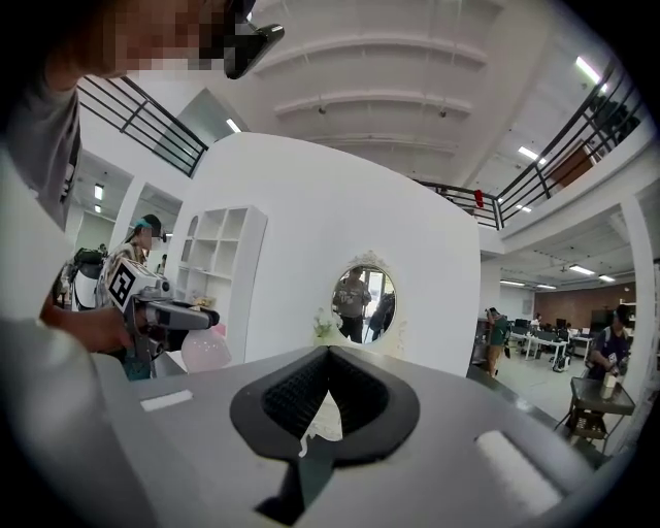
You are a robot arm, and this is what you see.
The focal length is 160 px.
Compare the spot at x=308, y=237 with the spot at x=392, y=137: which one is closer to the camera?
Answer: The spot at x=308, y=237
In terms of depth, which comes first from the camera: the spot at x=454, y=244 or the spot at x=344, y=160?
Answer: The spot at x=454, y=244
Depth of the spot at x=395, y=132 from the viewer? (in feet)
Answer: 11.8 feet
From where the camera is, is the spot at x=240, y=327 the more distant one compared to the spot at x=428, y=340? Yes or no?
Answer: Yes
